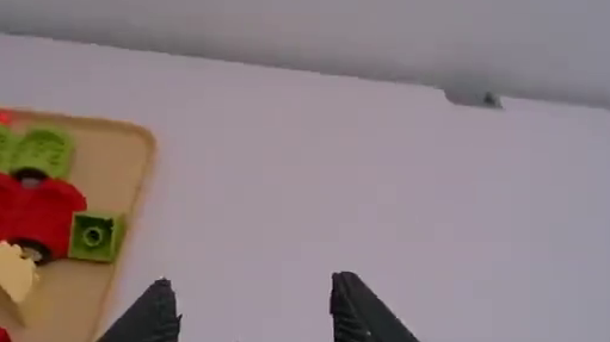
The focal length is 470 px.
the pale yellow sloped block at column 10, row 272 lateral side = Left.
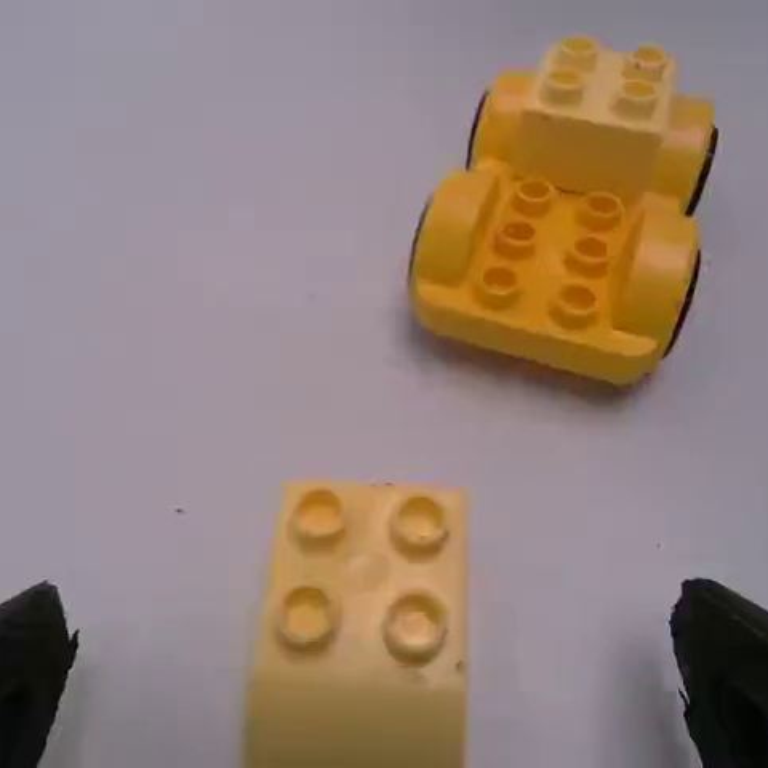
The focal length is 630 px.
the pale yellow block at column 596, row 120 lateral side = Right.
